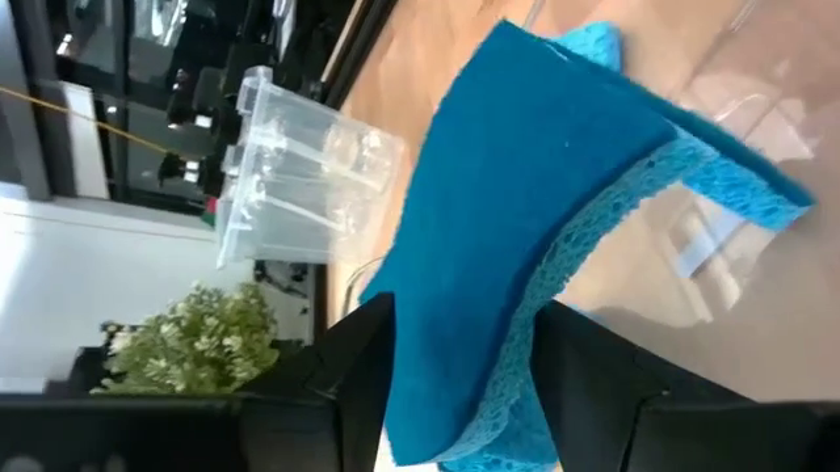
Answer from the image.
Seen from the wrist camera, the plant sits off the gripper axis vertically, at 15.7 cm down.
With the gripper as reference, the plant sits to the left.
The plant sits 36.1 cm from the camera.
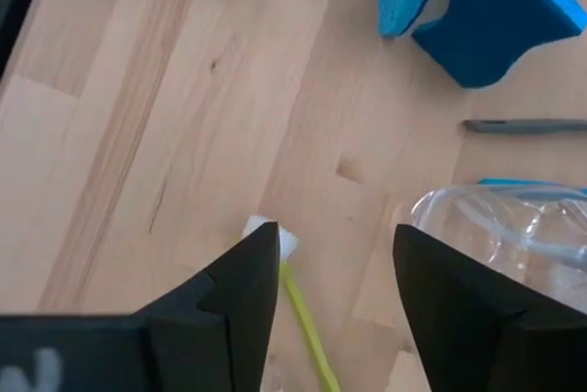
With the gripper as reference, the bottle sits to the right.
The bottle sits 18.9 cm from the camera.
